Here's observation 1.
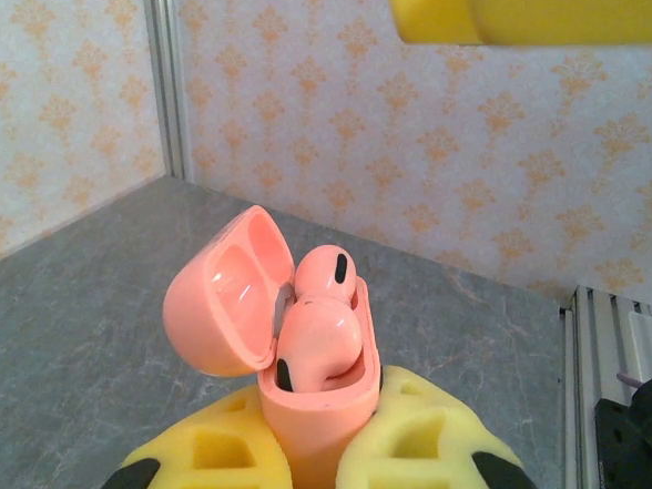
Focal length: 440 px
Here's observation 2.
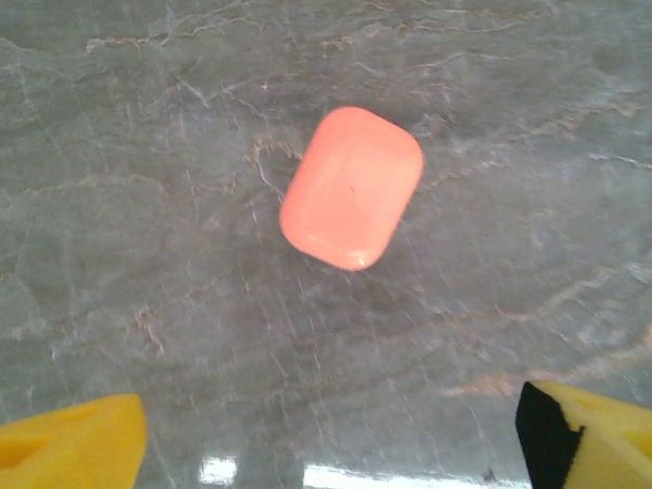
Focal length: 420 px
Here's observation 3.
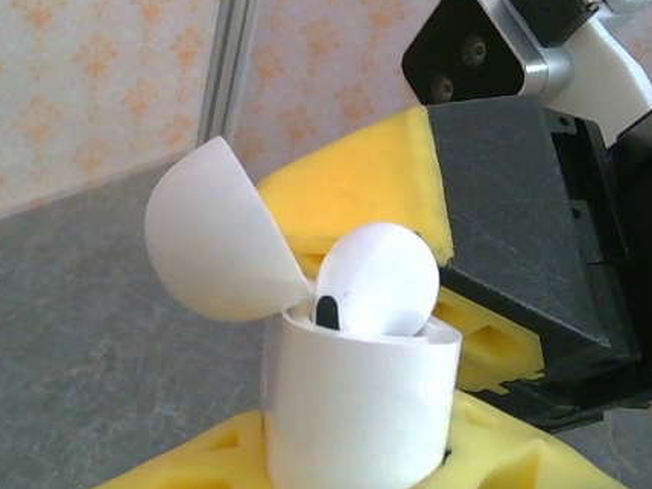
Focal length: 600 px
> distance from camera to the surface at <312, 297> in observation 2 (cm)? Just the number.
18.4
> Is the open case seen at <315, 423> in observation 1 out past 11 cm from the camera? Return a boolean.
false
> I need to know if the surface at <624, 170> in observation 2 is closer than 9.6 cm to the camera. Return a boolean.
false
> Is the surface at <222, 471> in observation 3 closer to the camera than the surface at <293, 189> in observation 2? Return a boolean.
true
